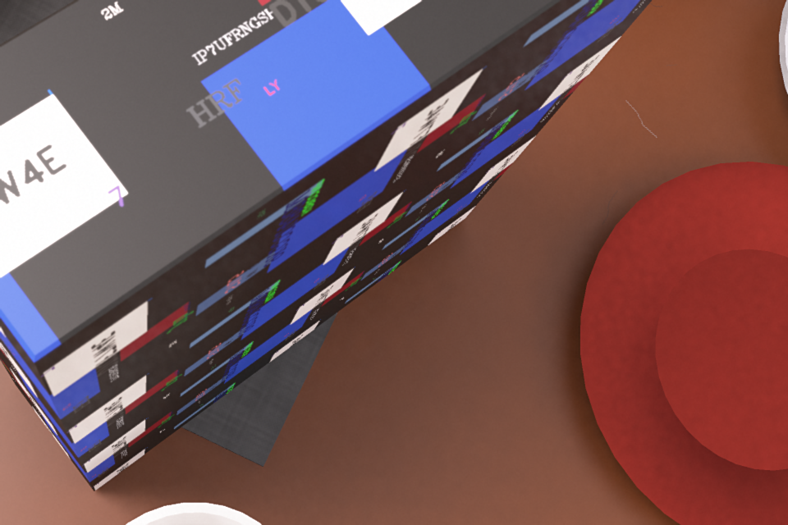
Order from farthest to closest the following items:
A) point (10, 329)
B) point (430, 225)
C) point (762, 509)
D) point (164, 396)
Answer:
point (762, 509) > point (430, 225) > point (164, 396) > point (10, 329)

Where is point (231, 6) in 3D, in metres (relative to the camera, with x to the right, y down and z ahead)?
(-0.031, -0.049, 0.241)

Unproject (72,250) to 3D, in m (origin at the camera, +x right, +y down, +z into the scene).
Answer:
(-0.057, -0.002, 0.223)

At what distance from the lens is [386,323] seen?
53.1cm

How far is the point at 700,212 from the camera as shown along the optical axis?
0.559 m

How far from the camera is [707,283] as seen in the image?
56.0cm

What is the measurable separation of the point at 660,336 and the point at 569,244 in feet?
0.184

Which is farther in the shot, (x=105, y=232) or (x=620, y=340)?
(x=620, y=340)

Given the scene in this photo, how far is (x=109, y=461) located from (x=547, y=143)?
0.805 feet

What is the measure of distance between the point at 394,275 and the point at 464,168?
0.152 meters

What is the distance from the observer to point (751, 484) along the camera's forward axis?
53.6 centimetres

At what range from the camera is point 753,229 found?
0.566m

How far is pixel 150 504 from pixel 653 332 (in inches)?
8.83

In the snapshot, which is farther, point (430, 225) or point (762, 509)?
point (762, 509)

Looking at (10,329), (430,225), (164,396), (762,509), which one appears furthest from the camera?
(762,509)

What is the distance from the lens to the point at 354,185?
0.924ft

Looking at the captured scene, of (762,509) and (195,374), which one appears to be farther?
(762,509)

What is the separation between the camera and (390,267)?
1.670 feet

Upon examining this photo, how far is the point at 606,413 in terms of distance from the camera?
525 mm

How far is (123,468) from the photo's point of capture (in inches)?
19.29

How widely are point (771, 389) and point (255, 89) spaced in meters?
0.379

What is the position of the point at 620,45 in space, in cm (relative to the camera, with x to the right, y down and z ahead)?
(10.5, -10.1, 58.6)

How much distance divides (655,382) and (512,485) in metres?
0.077
